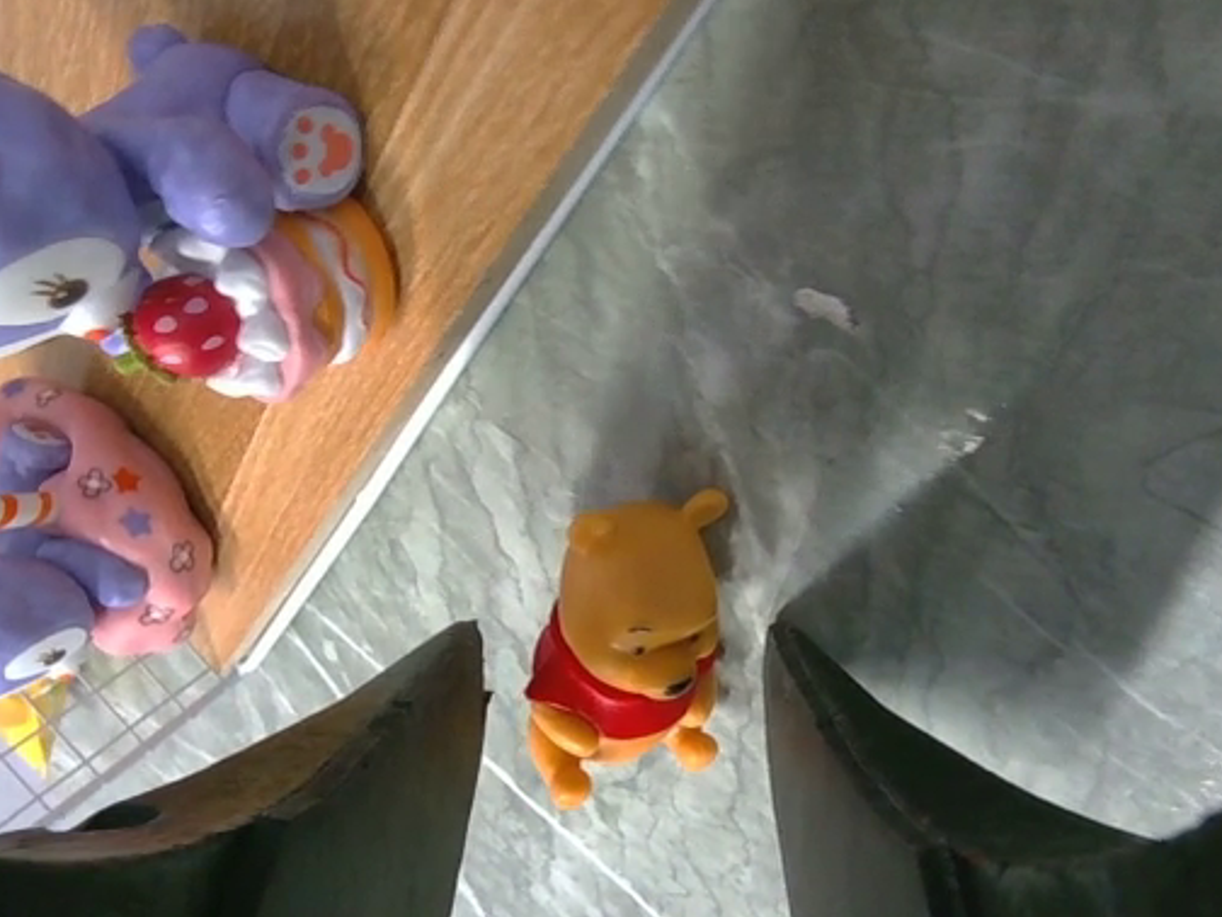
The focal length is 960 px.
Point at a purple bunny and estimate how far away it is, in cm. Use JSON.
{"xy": [10, 209], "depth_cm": 9.3}
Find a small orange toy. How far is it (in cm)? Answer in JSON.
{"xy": [624, 682], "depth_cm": 13.7}
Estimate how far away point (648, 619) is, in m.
0.131
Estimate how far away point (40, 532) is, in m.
0.185
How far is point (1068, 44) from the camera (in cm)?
8.5
